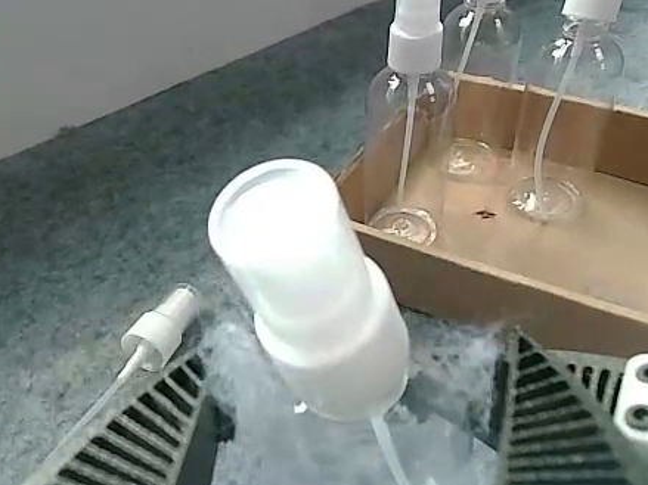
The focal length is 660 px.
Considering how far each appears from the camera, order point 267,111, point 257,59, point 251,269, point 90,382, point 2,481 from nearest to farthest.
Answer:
point 251,269
point 2,481
point 90,382
point 267,111
point 257,59

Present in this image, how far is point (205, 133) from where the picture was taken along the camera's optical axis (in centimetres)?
44.4

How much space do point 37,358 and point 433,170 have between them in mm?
211

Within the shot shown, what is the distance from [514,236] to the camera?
0.359m

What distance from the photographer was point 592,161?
0.358m

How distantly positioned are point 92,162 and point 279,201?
0.369m

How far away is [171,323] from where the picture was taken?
301mm

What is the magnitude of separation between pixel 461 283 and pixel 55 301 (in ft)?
0.666

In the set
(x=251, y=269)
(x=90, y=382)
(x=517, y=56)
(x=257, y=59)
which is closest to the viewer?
(x=251, y=269)

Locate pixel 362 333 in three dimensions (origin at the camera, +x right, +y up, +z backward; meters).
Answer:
(0.006, -0.013, -0.097)

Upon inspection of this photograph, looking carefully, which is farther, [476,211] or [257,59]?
[257,59]

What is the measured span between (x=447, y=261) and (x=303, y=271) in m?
0.211

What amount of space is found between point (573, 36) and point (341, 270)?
263mm

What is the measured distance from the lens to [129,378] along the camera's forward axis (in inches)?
11.77

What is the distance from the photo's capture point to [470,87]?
0.382 metres

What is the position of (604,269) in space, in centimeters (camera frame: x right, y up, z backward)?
(13.6, -1.3, -33.9)

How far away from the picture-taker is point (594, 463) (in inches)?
3.45

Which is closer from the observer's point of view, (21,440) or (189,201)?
(21,440)

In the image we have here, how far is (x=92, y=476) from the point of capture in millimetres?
84

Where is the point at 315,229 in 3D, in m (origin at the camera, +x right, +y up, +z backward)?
(-0.001, 0.002, -0.084)

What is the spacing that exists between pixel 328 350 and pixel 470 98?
0.320m

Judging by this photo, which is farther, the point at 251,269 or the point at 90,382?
the point at 90,382

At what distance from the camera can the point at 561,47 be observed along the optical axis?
0.315 m
